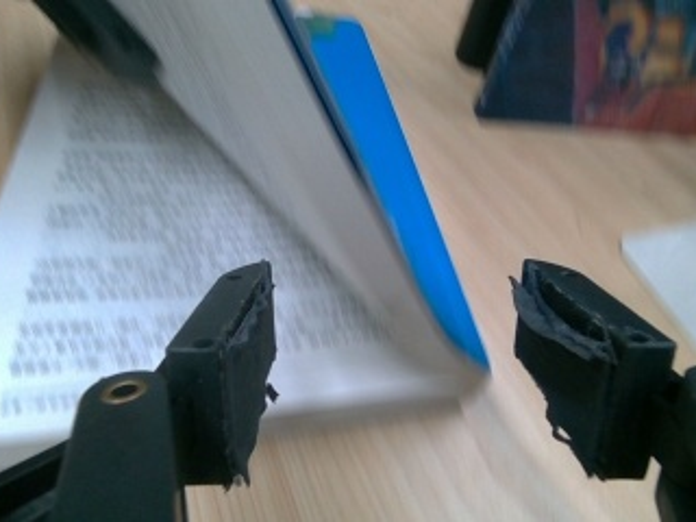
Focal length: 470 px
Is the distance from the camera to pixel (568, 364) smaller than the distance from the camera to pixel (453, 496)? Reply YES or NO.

YES

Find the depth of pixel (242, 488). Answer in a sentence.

It's roughly 156mm from the lens.

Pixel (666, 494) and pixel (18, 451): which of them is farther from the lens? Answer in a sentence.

That's pixel (18, 451).

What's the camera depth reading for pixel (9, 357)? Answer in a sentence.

That's 147mm.

